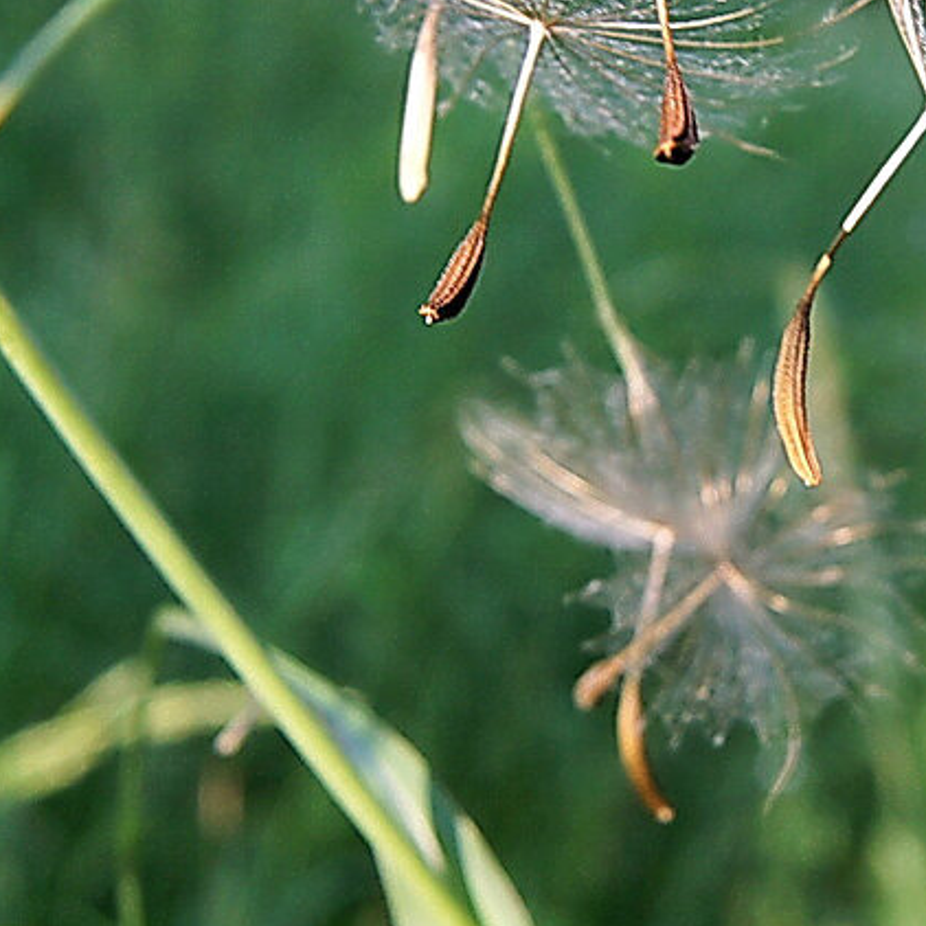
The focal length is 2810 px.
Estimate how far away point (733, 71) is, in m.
0.169
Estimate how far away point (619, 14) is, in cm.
16.2
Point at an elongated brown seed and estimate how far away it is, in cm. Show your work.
Position in the image: (797, 385)
Edge pixels: (797, 475), (819, 264)
Apparent size = √((819 - 797)² + (475 - 264)²) = 212 px
Actual size ≈ 1.2 cm
Distance = focal length · actual size / apparent size = 2810 · 1.2 / 212 = 15.9 cm
